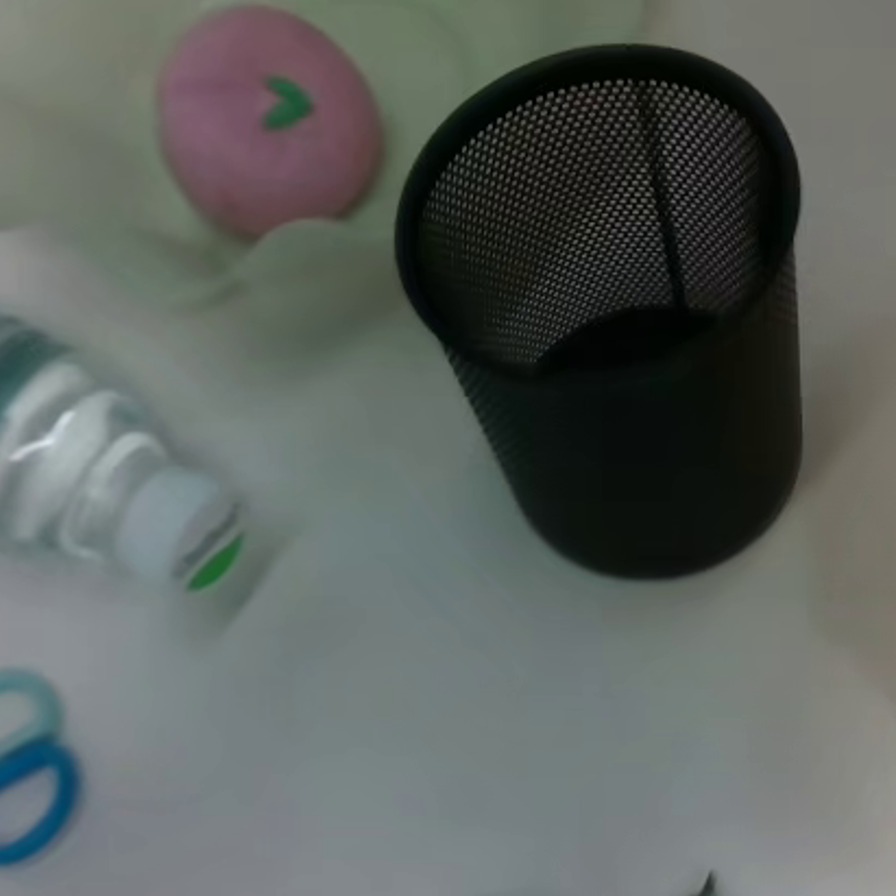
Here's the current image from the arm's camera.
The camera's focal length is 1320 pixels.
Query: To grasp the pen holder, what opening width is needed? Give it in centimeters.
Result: I'd estimate 7.9 cm.
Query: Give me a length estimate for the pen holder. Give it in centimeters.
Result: Best guess, 12.8 cm.
